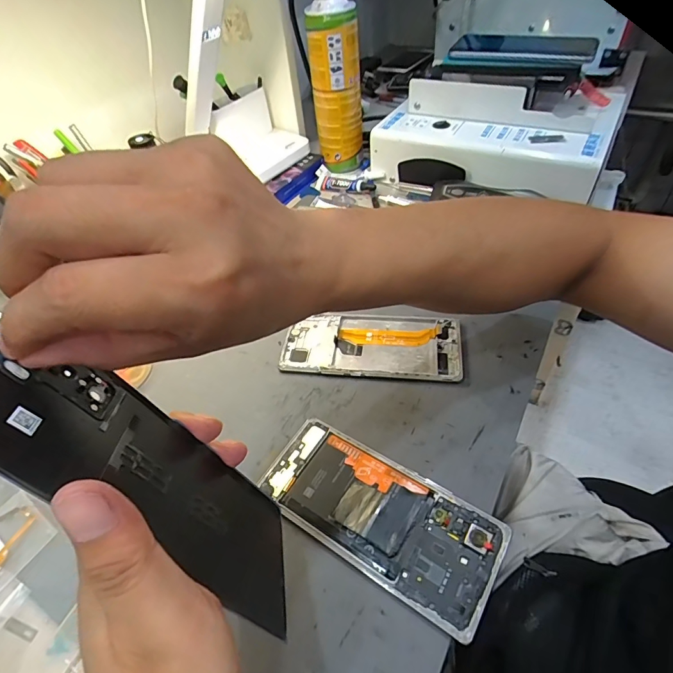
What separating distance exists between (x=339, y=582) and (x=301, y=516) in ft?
0.148

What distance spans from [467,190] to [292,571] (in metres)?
0.443

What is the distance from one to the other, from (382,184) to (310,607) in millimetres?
512

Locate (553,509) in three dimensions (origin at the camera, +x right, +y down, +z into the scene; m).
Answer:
(0.277, 0.221, 0.521)

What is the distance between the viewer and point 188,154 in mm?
132

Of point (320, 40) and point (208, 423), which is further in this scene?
point (320, 40)

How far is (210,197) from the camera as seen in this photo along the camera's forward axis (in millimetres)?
124

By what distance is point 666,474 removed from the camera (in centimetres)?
108.1

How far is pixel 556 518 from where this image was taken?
51.4 centimetres

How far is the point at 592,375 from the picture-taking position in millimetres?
1276

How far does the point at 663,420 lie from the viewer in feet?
3.839

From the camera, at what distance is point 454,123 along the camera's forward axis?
0.533 meters

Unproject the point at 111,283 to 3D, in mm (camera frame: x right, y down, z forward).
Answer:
(-64, -15, 116)

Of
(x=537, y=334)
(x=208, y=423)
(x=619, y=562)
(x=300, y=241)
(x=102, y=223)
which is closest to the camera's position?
(x=102, y=223)

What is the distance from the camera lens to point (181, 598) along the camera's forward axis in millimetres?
125

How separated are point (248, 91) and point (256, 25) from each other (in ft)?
0.268

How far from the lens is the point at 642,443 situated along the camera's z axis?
1.143 m

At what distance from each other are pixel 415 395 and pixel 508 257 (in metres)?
0.140

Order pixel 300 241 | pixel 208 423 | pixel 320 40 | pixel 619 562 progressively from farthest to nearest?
pixel 320 40
pixel 619 562
pixel 208 423
pixel 300 241

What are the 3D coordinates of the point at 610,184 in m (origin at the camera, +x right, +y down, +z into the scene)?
(0.630, -0.348, 0.939)

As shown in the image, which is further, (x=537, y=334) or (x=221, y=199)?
(x=537, y=334)

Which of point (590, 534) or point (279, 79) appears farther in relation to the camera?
point (279, 79)

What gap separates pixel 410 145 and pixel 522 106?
0.146 m
